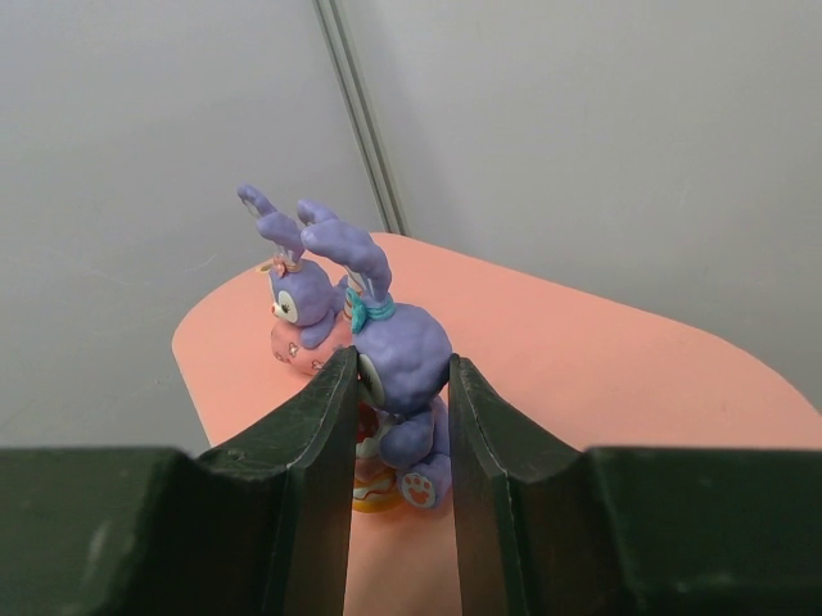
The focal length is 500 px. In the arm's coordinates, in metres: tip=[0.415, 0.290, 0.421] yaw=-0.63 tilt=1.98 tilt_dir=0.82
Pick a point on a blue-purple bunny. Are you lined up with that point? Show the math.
Blue-purple bunny: at (401, 353)
Going straight down, the gripper lands at: (403, 368)
Offset right in the image ≈ 0.002 m
Offset up in the image ≈ -0.012 m, after correcting for the viewing angle (in raw pixels, the point is above the landing spot)
Image right, in the arm's axes = (cos(yaw), sin(yaw)) = (cos(-0.63), sin(-0.63)) = (0.808, -0.589)
Image up, in the arm's axes = (-sin(yaw), cos(yaw)) = (0.589, 0.808)
Move = offset right × image right + offset up × image up = 0.002 × (0.808, -0.589) + (-0.012) × (0.589, 0.808) = (-0.005, -0.011) m
New position = tip + move = (0.415, 0.290) + (-0.005, -0.011) = (0.410, 0.279) m
Length of the move = √((-0.005)² + (-0.011)²) = 0.012 m
Lined up (within 0.02 m)? 0.012 < 0.02, so yes
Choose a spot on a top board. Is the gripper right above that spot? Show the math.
Top board: at (604, 372)
Going straight down, the gripper lands at: (403, 368)
Offset right in the image ≈ 0.067 m
Offset up in the image ≈ 0.035 m
Image right, in the arm's axes = (cos(yaw), sin(yaw)) = (cos(-0.63), sin(-0.63)) = (0.808, -0.589)
Image up, in the arm's axes = (-sin(yaw), cos(yaw)) = (0.589, 0.808)
Move = offset right × image right + offset up × image up = 0.067 × (0.808, -0.589) + 0.035 × (0.589, 0.808) = (0.075, -0.011) m
New position = tip + move = (0.415, 0.290) + (0.075, -0.011) = (0.490, 0.279) m
Length of the move = √(0.075² + (-0.011)²) = 0.076 m
Lined up (within 0.02 m)? 0.076 ≥ 0.02, so no
